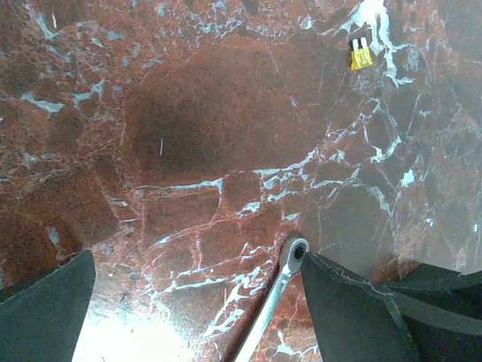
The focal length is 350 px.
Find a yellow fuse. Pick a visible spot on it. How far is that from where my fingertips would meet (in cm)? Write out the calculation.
Where the fingertips would meet: at (184, 256), depth ≈ 15.0 cm
Yellow fuse: at (362, 60), depth ≈ 23.1 cm
Ahead = object depth − fingertip depth = 23.1 − 15.0 = 8.1 cm
Right of the fingertips ≈ 11.6 cm
Down from the fingertips ≈ -12.1 cm
Straight-line distance = √(ahead² + right² + down²) = √(8.1² + 11.6² + (-12.1)²) = 18.6 cm
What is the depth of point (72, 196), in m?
0.148
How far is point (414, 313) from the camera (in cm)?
8.1
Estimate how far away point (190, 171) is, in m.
0.177
